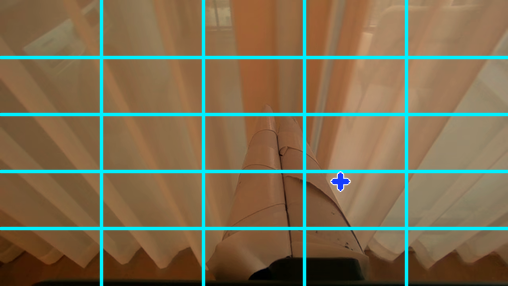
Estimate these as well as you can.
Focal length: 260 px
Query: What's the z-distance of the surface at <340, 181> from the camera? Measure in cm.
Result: approximately 78.9 cm
